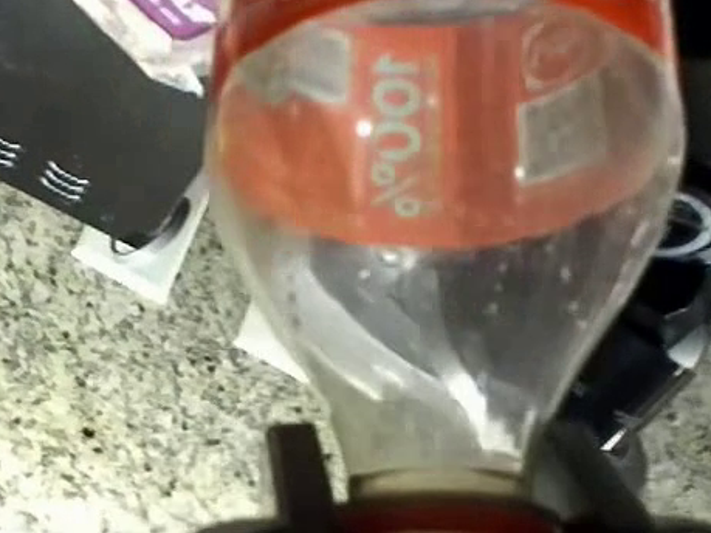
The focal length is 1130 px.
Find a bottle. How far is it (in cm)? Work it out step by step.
Position in the image: (446, 141)
Edges: (228, 247), (656, 247)
Size in the image = 656 - 228 = 428 px
Actual size ≈ 6.0 cm
Distance = focal length · actual size / size in the image = 1130 · 6.0 / 428 = 15.8 cm
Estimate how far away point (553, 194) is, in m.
0.148
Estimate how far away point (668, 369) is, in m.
0.520
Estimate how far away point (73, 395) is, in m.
0.727
